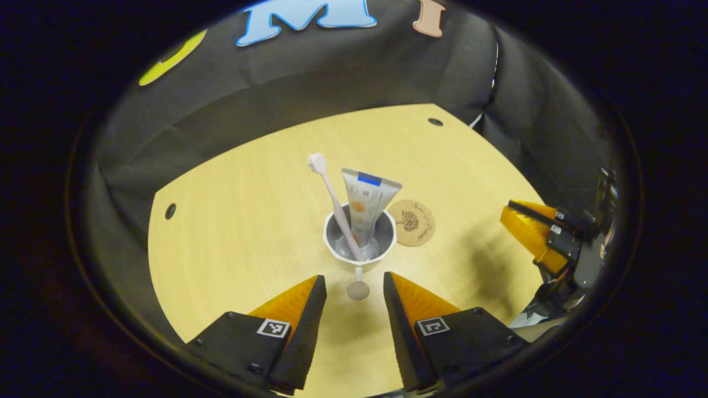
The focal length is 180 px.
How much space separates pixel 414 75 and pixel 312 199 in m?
0.618

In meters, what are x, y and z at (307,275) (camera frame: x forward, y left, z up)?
(0.246, 0.070, -0.128)

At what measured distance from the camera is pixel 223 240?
0.269 m

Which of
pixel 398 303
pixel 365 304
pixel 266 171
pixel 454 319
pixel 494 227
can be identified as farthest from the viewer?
pixel 266 171

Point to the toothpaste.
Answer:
(366, 204)

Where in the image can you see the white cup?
(359, 246)

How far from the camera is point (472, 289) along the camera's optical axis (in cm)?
22.3

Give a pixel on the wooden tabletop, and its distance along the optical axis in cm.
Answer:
[232,221], 29.4 cm

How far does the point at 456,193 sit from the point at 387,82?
0.482 metres

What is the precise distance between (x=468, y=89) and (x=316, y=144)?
1.957 feet

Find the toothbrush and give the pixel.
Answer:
(335, 202)

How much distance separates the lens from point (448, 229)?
0.958 ft

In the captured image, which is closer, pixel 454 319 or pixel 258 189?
pixel 454 319

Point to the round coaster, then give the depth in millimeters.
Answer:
(412, 223), 297 millimeters

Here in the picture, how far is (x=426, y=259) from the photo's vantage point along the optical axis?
0.261 metres

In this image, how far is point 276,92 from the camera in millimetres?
387

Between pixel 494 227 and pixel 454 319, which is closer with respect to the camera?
pixel 454 319

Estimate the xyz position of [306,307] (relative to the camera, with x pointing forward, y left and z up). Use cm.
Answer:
(9.2, 3.0, -7.7)

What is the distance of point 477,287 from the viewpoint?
0.223 meters

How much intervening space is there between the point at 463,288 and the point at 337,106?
653mm

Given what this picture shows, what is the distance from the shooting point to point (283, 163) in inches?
15.10

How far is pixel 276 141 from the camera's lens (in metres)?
0.437
